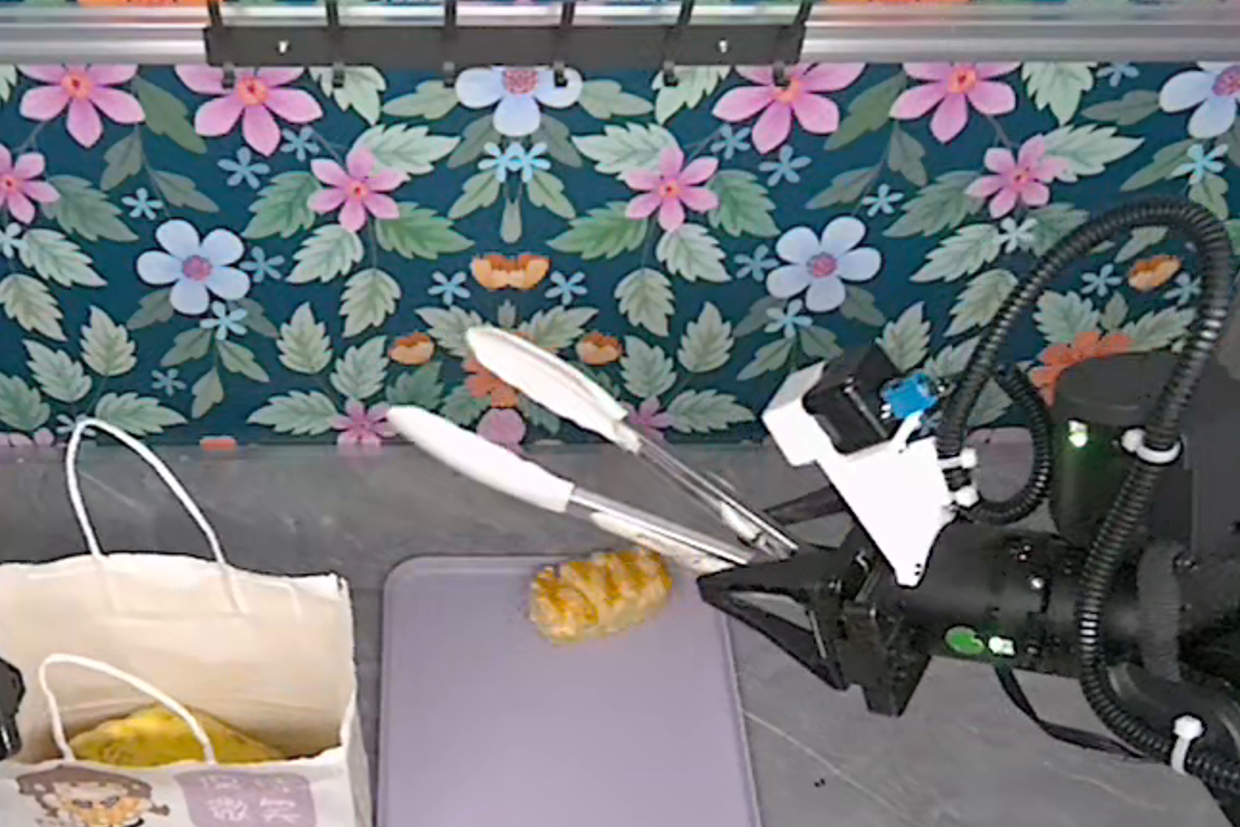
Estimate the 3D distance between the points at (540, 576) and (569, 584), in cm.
2.4
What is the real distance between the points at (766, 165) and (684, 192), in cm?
6.3
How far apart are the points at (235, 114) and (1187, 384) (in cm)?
73.4
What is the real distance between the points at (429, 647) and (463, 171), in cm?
36.3
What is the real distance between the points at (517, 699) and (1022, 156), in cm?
55.3
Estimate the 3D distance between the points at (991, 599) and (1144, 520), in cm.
7.2
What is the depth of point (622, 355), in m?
1.19
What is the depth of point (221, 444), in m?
1.26
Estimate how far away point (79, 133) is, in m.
1.03
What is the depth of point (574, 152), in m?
1.04
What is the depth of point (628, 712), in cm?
105.2
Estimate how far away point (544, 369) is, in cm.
67.6
